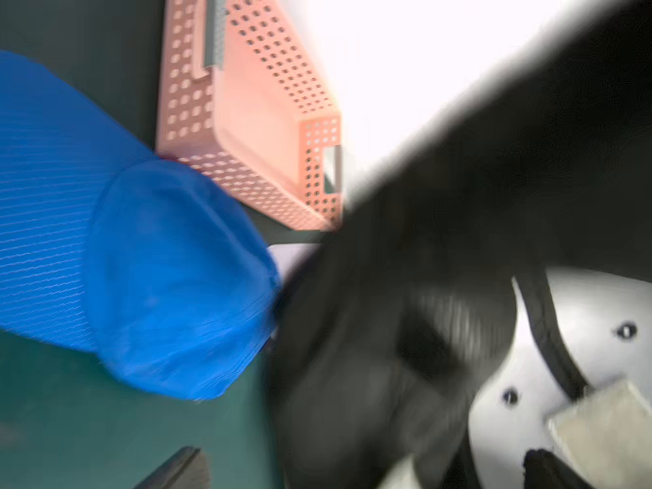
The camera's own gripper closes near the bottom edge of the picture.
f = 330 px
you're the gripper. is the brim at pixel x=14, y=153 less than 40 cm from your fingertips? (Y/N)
Y
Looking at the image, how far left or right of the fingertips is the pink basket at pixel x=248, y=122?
Something like 15.3 cm to the left.
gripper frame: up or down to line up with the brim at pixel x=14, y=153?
Go up.
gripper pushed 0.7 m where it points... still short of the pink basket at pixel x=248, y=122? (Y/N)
N
